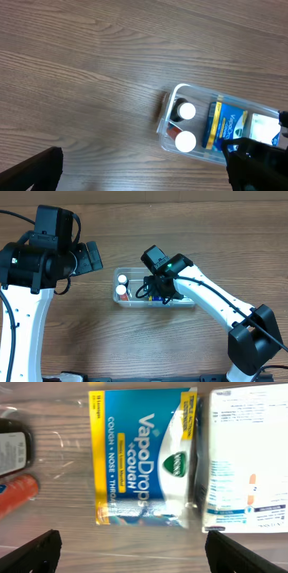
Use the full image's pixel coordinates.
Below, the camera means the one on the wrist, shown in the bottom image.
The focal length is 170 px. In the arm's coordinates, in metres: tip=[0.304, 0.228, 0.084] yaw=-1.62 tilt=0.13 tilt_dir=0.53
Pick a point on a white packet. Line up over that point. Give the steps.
White packet: pixel (252, 456)
Where the gripper would land: (135, 499)
Offset right in the image ~ 0.077 m
Offset up in the image ~ 0.041 m
Image right, in the arm's axes = (cos(yaw), sin(yaw)) = (cos(-1.62), sin(-1.62)) = (-0.049, -0.999)
Image up, in the arm's axes = (-sin(yaw), cos(yaw)) = (0.999, -0.049)
Move = offset right * image right + offset up * image up = 0.077 * (-0.049, -0.999) + 0.041 * (0.999, -0.049) = (0.037, -0.079) m
Goal = tip + move = (0.304, 0.228) + (0.037, -0.079) = (0.341, 0.149) m
Length of the move = sqrt(0.037**2 + (-0.079)**2) = 0.087 m
Lined up already (within 0.02 m)? 0.087 >= 0.02, so no
